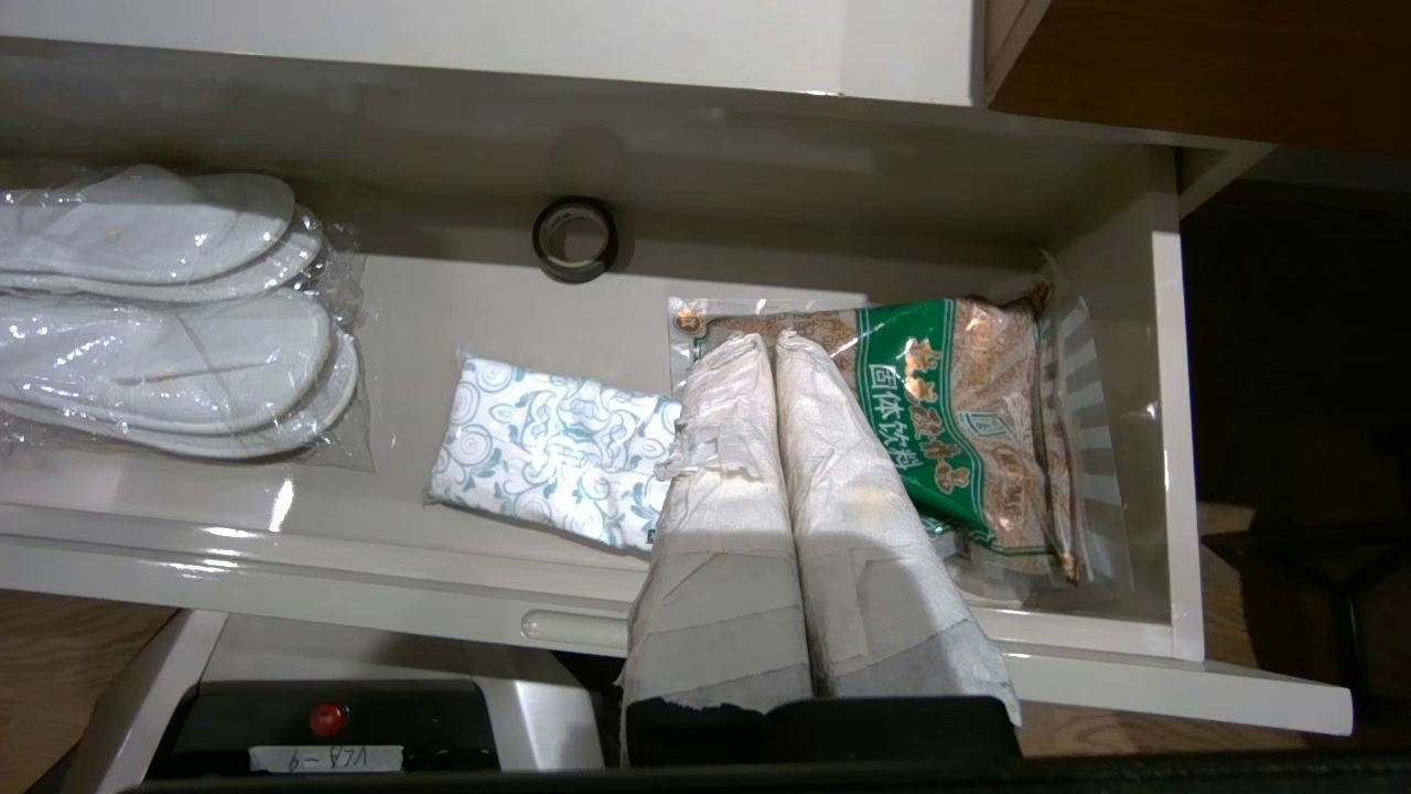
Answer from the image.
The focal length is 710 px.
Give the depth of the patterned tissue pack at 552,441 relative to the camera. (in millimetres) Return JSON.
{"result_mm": 471}
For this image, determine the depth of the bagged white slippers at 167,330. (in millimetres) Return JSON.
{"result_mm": 495}
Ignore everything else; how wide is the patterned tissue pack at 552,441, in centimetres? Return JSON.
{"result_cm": 9.9}
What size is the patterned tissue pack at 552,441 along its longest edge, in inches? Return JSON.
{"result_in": 5.8}
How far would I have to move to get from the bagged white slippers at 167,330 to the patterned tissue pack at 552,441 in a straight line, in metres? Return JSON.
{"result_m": 0.289}
